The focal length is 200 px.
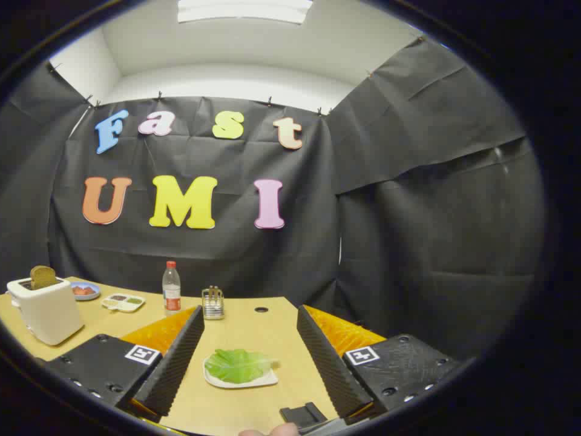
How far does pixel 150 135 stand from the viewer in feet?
2.78

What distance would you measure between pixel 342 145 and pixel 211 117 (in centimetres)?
85.9

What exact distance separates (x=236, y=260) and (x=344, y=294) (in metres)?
0.65

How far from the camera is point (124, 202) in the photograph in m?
0.76

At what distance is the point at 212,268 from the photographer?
3.024ft

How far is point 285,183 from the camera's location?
1.12 meters

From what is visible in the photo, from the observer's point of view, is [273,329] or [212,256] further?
[212,256]

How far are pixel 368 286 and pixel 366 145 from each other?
82.3cm

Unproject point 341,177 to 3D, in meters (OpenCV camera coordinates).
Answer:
(0.319, -0.279, 1.145)

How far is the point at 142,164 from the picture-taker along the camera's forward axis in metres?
0.82

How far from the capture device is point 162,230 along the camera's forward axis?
0.84 m

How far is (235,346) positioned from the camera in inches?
15.46

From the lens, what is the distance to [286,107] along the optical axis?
3.976 feet

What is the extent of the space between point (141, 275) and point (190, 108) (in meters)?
1.21

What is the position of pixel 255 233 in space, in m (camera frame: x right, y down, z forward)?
(-0.186, 0.096, 1.038)

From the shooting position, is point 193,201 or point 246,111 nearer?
point 193,201

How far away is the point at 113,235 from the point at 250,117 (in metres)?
1.18

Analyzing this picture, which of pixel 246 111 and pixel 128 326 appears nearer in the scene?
pixel 128 326

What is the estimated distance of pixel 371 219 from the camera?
3.015 ft

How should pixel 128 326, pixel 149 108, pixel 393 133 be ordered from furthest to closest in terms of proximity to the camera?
pixel 149 108 → pixel 393 133 → pixel 128 326

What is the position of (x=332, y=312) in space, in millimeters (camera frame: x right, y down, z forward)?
(290, 676, 1076)

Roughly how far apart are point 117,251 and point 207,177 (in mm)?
694

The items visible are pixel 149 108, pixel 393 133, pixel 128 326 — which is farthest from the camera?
pixel 149 108
